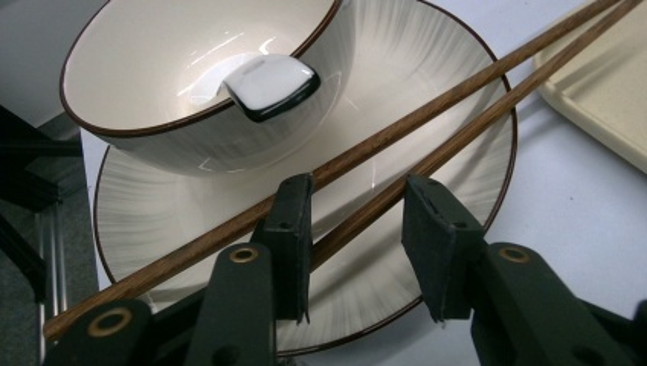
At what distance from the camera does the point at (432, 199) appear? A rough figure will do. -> The point at (432, 199) lies at roughly 8 cm from the camera.
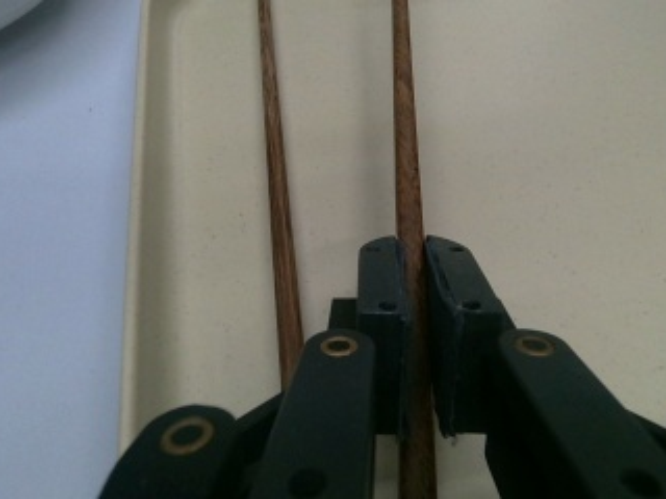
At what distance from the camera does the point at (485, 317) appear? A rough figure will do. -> The point at (485, 317) lies at roughly 7 cm from the camera.
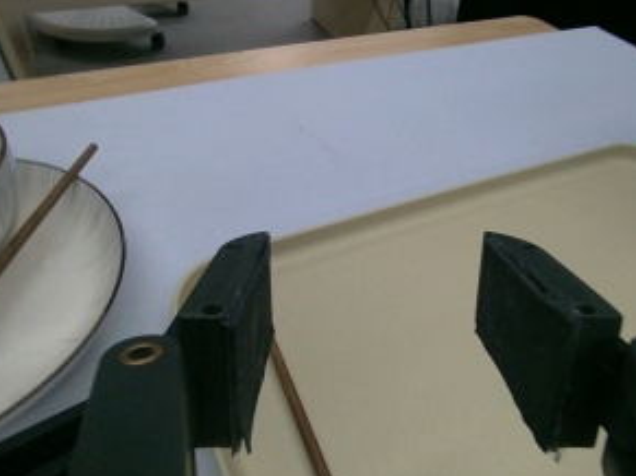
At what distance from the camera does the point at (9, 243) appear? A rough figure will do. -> The point at (9, 243) lies at roughly 22 cm from the camera.
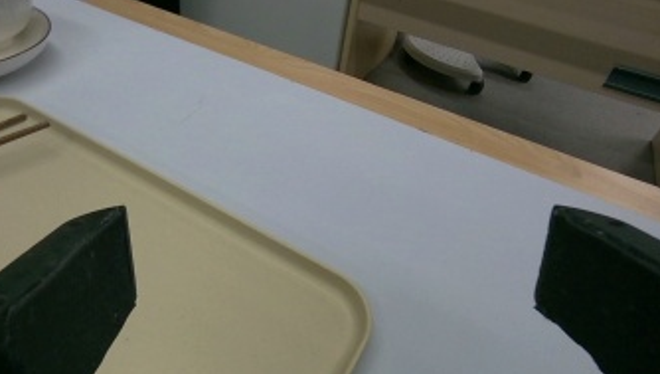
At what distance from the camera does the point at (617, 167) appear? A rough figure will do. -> The point at (617, 167) lies at roughly 154 cm from the camera.
